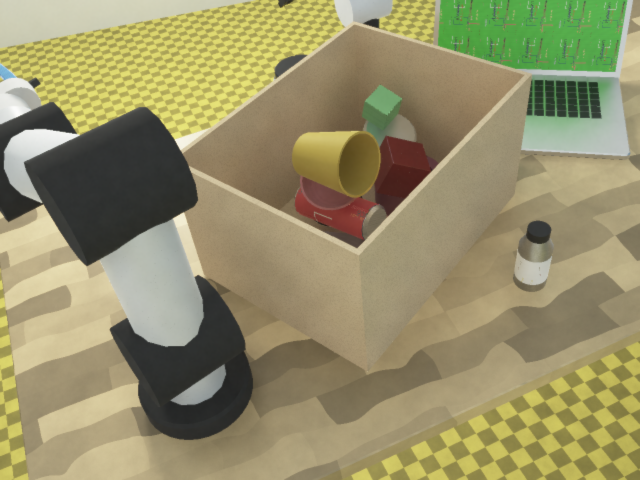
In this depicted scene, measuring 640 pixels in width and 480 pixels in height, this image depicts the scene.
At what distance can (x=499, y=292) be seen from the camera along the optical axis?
953 mm

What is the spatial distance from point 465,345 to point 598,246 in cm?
26.7

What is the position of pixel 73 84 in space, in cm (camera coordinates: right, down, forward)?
(-108.5, -68.4, 302.7)

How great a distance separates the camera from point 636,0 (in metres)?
1.468

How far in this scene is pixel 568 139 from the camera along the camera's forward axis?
45.28 inches

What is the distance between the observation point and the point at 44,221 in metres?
1.147

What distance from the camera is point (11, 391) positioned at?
1917 mm

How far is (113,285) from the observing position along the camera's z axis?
69.8 centimetres

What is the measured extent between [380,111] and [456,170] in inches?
8.93

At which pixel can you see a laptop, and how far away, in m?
(558, 63), 1.273 m

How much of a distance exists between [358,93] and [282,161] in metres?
0.201

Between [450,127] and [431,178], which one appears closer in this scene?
[431,178]

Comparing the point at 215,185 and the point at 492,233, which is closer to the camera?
the point at 215,185

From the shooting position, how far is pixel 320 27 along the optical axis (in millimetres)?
3176

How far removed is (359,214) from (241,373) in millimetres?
262

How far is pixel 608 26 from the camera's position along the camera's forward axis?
4.030 feet

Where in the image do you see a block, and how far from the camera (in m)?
(381,107), 1.038 m

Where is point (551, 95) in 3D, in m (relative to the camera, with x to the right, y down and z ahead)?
(0.417, -0.260, 1.239)

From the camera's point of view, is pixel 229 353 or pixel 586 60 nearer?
pixel 229 353
